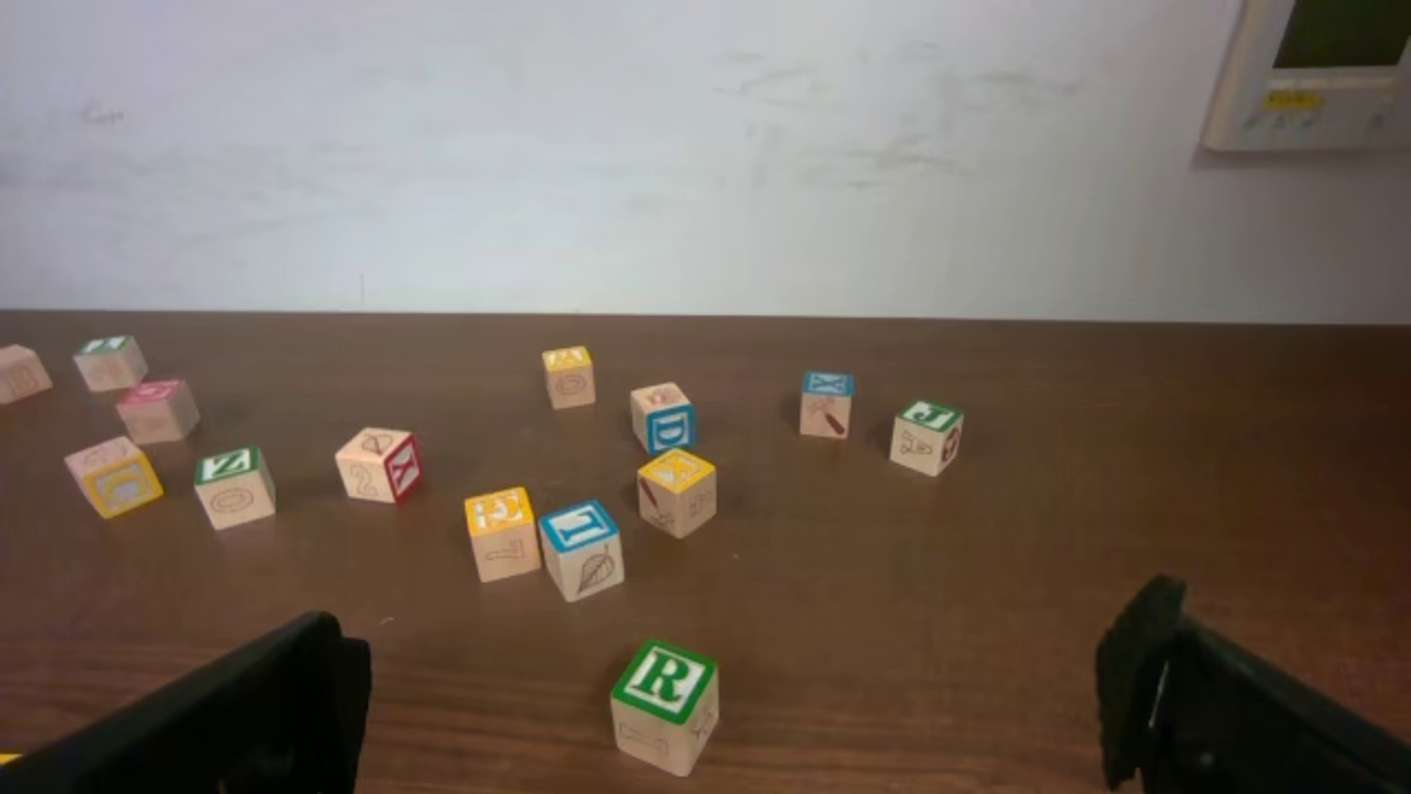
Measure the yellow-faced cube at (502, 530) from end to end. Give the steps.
Real span ≈ 4.0 cm
Edges: (494, 495), (512, 574)
Apparent span = √((512 − 494)² + (574 − 495)²) = 81 px
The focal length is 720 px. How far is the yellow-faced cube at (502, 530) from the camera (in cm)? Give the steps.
Distance = focal length × real span / apparent span = 720 × 4.0 / 81 = 35.6 cm
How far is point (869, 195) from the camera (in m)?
0.576
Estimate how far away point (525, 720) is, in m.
0.281
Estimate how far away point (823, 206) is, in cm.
58.3
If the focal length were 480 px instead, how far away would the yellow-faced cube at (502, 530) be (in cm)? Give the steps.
Distance = focal length × real span / apparent span = 480 × 4.0 / 81 = 23.7 cm
